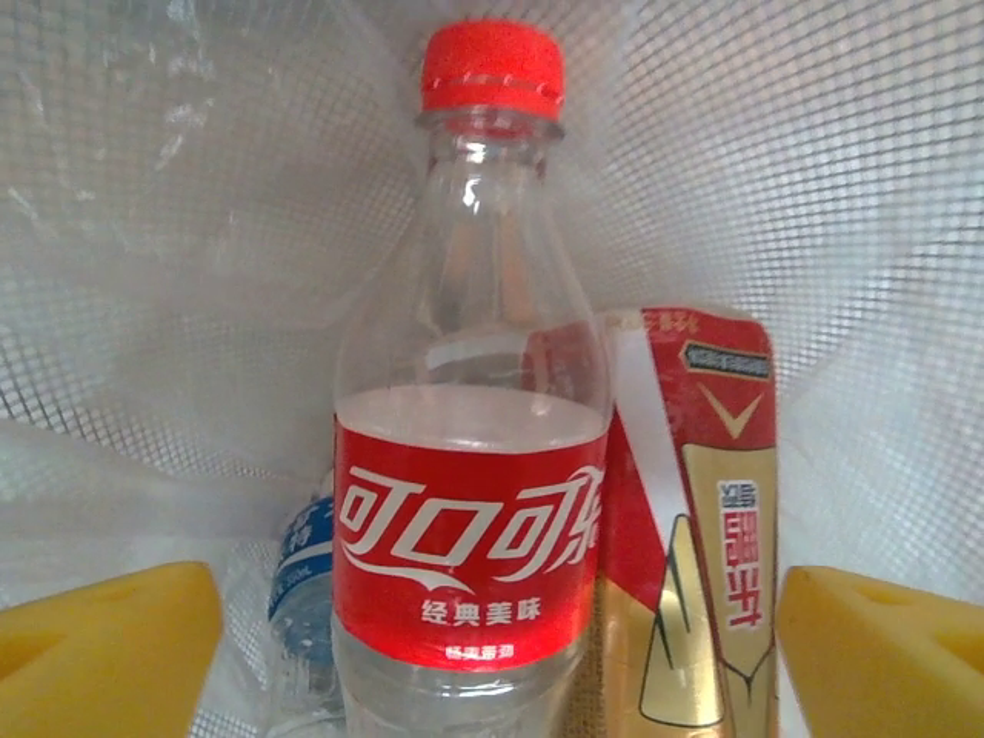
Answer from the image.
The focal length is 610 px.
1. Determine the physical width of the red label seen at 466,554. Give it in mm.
55 mm
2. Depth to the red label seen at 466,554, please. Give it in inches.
4.4 in
